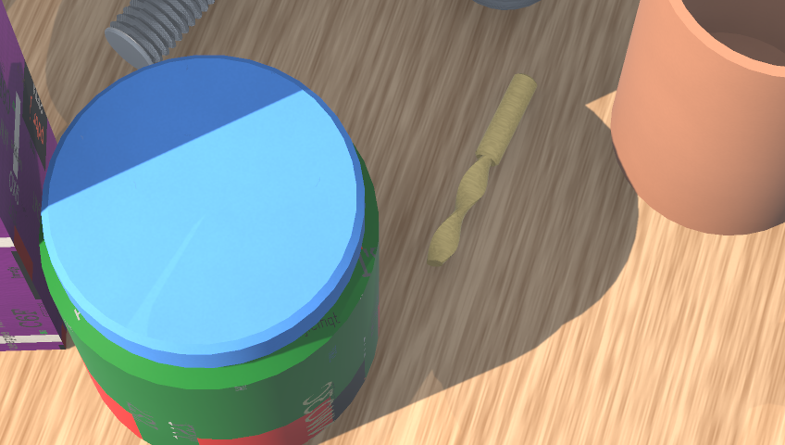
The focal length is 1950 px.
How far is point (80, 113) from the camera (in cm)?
49.9
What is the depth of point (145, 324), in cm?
47.7
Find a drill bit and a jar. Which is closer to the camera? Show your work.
Drill bit: pixel (480, 168), depth ≈ 59.6 cm
Jar: pixel (214, 253), depth ≈ 48.4 cm
Comparison: 48.4 < 59.6
Closer to the camera: jar
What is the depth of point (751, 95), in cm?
50.5
